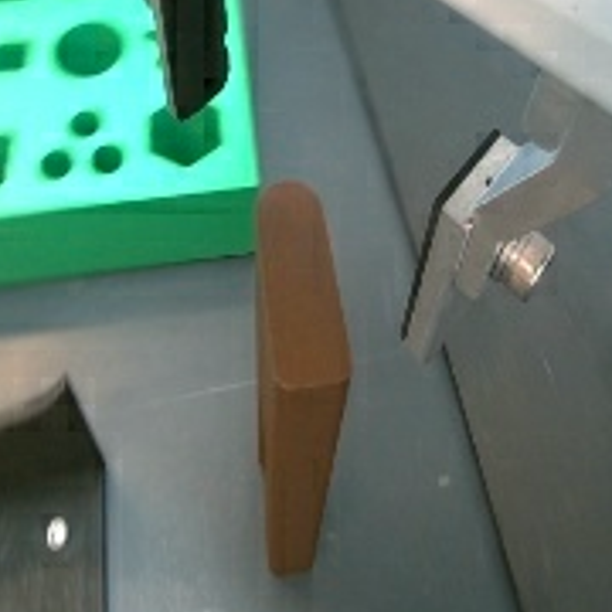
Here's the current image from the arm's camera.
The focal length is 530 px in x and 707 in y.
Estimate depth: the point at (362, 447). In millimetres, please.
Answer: 310 millimetres.
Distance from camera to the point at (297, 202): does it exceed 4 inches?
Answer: Yes.
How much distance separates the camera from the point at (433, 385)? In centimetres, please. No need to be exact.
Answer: 33 centimetres.
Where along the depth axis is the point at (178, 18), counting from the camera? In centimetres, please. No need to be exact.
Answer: 14 centimetres.
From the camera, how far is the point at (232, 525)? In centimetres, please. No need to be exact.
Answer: 29 centimetres.
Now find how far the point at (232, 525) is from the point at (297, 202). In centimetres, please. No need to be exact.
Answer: 16 centimetres.
